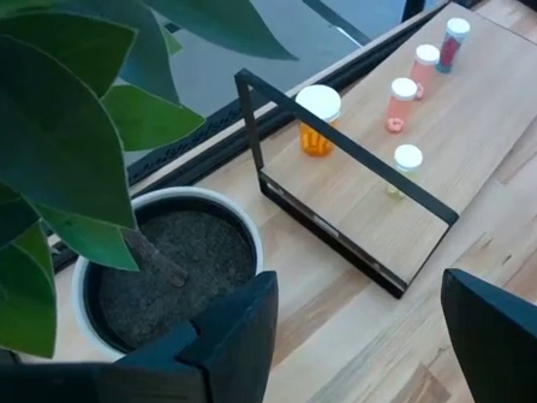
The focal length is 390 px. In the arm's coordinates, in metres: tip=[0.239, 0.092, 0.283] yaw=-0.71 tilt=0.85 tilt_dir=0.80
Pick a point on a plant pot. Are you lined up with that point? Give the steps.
Plant pot: at (198, 227)
Where the gripper would land if lowered straight down: (315, 391)
Error right in the image ≈ -0.100 m
Error up in the image ≈ 0.110 m
Image right, in the arm's axes = (cos(yaw), sin(yaw)) = (cos(-0.71), sin(-0.71)) = (0.758, -0.652)
Image up, in the arm's axes = (-sin(yaw), cos(yaw)) = (0.652, 0.758)
Move = error right * image right + error up * image up = -0.100 * (0.758, -0.652) + 0.110 * (0.652, 0.758) = (-0.004, 0.149) m
New position = tip + move = (0.239, 0.092) + (-0.004, 0.149) = (0.235, 0.241) m
Distance to move = sqrt((-0.004)^2 + 0.149^2) = 0.149 m
Lined up (within 0.02 m)? 0.149 >= 0.02, so no
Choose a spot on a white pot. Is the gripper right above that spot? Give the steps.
White pot: at (180, 191)
Where the gripper would land if lowered straight down: (315, 391)
Error right in the image ≈ -0.113 m
Error up in the image ≈ 0.131 m
Image right, in the arm's axes = (cos(yaw), sin(yaw)) = (cos(-0.71), sin(-0.71)) = (0.758, -0.652)
Image up, in the arm's axes = (-sin(yaw), cos(yaw)) = (0.652, 0.758)
Move = error right * image right + error up * image up = -0.113 * (0.758, -0.652) + 0.131 * (0.652, 0.758) = (0.000, 0.173) m
New position = tip + move = (0.239, 0.092) + (0.000, 0.173) = (0.239, 0.265) m
Distance to move = sqrt(0.000^2 + 0.173^2) = 0.173 m
Lined up (within 0.02 m)? 0.173 >= 0.02, so no
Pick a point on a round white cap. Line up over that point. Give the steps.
Round white cap: at (318, 98)
Where the gripper would land if lowered straight down: (315, 391)
Error right in the image ≈ -0.004 m
Error up in the image ≈ 0.256 m
Image right, in the arm's axes = (cos(yaw), sin(yaw)) = (cos(-0.71), sin(-0.71)) = (0.758, -0.652)
Image up, in the arm's axes = (-sin(yaw), cos(yaw)) = (0.652, 0.758)
Move = error right * image right + error up * image up = -0.004 * (0.758, -0.652) + 0.256 * (0.652, 0.758) = (0.164, 0.197) m
New position = tip + move = (0.239, 0.092) + (0.164, 0.197) = (0.403, 0.289) m
Distance to move = sqrt(0.164^2 + 0.197^2) = 0.256 m
Lined up to begin with (within 0.02 m)? 0.256 >= 0.02, so no
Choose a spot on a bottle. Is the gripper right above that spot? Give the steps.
Bottle: at (405, 86)
Where the gripper would land if lowered straight down: (315, 391)
Error right in the image ≈ 0.086 m
Error up in the image ≈ 0.282 m
Image right, in the arm's axes = (cos(yaw), sin(yaw)) = (cos(-0.71), sin(-0.71)) = (0.758, -0.652)
Image up, in the arm's axes = (-sin(yaw), cos(yaw)) = (0.652, 0.758)
Move = error right * image right + error up * image up = 0.086 * (0.758, -0.652) + 0.282 * (0.652, 0.758) = (0.249, 0.158) m
New position = tip + move = (0.239, 0.092) + (0.249, 0.158) = (0.488, 0.250) m
Distance to move = sqrt(0.249^2 + 0.158^2) = 0.295 m
Lined up (within 0.02 m)? 0.295 >= 0.02, so no
